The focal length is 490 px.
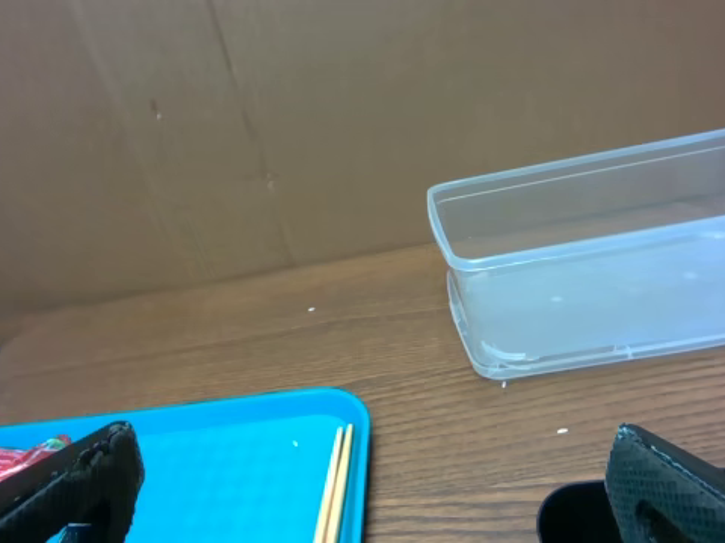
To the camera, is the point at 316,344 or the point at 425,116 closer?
the point at 316,344

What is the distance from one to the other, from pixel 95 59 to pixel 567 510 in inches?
24.15

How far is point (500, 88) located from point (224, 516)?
0.49 m

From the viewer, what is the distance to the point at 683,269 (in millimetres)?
326

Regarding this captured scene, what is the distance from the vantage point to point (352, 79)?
541 mm

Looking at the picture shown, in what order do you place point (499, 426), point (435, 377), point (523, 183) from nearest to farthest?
point (499, 426), point (435, 377), point (523, 183)

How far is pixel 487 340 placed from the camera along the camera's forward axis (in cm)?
36.8

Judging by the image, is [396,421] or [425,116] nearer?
[396,421]

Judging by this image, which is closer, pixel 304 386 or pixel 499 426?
pixel 499 426

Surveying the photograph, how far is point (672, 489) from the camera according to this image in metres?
0.07

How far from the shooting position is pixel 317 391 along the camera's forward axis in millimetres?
380

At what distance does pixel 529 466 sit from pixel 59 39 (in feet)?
2.04

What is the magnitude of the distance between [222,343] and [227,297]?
110mm

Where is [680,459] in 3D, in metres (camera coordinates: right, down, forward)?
(0.050, 0.029, 0.075)

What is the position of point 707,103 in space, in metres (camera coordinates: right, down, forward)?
(0.385, -0.188, 0.533)

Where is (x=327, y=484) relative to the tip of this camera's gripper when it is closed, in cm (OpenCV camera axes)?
(-2.4, 10.1, 21.6)

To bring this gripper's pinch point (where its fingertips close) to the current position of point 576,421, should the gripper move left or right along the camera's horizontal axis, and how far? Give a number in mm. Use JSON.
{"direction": "right", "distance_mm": 140}

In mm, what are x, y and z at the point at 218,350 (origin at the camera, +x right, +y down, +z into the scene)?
(-147, 81, 505)

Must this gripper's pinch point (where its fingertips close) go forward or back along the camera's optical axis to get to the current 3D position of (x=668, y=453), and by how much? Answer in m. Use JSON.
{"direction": "back", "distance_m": 0.017}

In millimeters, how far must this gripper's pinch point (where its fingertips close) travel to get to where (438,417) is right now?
273

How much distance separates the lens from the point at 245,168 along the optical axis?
59.7 centimetres

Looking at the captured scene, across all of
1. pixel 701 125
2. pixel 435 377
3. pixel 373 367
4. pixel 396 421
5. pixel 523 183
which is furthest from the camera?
pixel 701 125

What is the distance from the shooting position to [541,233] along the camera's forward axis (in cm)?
49.4

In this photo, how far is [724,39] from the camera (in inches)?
19.78

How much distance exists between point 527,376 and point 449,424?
7.4 centimetres

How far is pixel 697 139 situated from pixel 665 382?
257mm

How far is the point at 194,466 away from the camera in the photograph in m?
0.36
